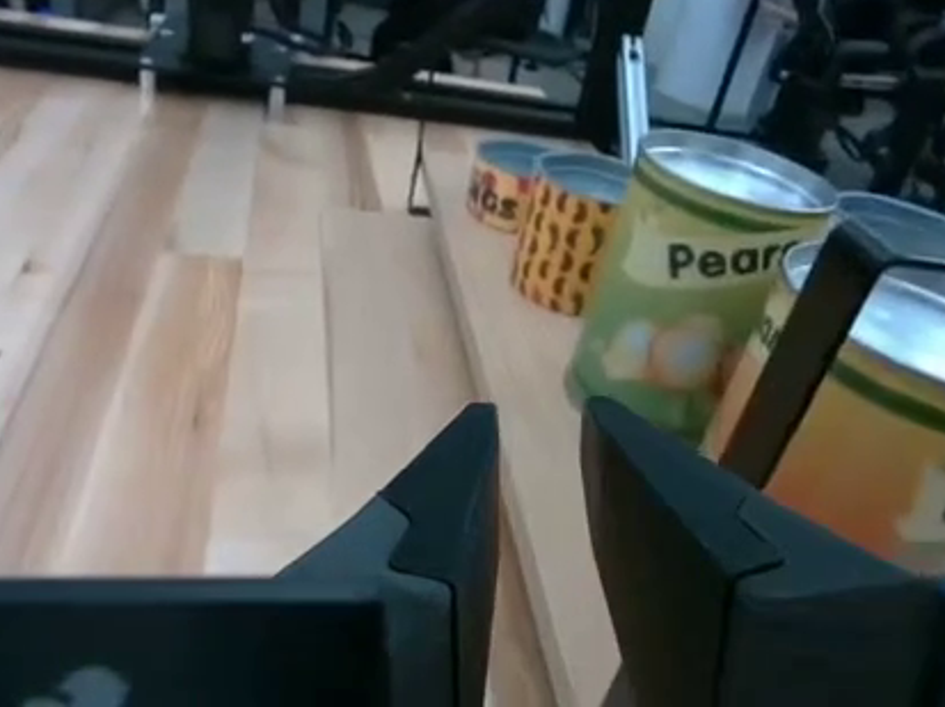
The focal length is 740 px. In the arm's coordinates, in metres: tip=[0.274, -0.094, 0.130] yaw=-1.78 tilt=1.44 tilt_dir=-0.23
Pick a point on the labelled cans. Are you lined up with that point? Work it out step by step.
Labelled cans: pixel (692, 273)
Where the gripper would land, going straight down: below the picture
Error right in the picture ≈ 0.068 m
Error up in the picture ≈ 0.130 m
Picture right, in the arm's axes = (cos(yaw), sin(yaw)) = (cos(-1.78), sin(-1.78)) = (-0.208, -0.978)
Picture up, in the arm's axes = (-sin(yaw), cos(yaw)) = (0.978, -0.208)
Move = error right * picture right + error up * picture up = 0.068 * (-0.208, -0.978) + 0.130 * (0.978, -0.208) = (0.113, -0.094) m
Goal = tip + move = (0.274, -0.094) + (0.113, -0.094) = (0.387, -0.188) m
Distance to move = sqrt(0.113^2 + (-0.094)^2) = 0.147 m
Lined up (within 0.02 m)? 0.147 >= 0.02, so no
